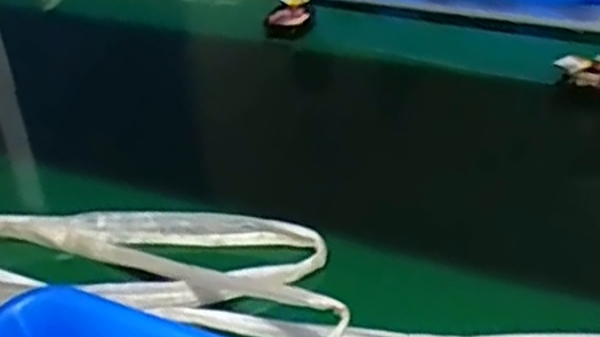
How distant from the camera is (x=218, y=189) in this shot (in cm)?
166.0

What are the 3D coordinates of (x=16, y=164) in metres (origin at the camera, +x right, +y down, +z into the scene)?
(-0.363, -0.006, 1.084)

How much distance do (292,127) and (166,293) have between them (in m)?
1.206

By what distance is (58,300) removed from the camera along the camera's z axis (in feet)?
1.433

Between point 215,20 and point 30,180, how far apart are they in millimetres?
563

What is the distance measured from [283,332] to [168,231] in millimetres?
114

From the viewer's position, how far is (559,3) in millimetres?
680

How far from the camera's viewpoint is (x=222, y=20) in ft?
5.120

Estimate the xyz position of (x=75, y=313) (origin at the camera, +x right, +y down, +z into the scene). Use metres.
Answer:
(-0.116, 0.075, 0.442)

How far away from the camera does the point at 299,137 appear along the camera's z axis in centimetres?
166.3

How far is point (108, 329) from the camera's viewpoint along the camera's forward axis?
0.447 meters

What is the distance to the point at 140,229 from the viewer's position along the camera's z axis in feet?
1.678

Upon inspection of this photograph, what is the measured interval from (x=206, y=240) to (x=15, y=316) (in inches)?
4.69

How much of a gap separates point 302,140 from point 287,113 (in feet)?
0.211

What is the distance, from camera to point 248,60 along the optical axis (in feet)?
5.156

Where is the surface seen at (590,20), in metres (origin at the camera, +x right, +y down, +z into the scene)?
(0.234, -0.120, 0.679)

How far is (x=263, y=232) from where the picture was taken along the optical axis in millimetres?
499
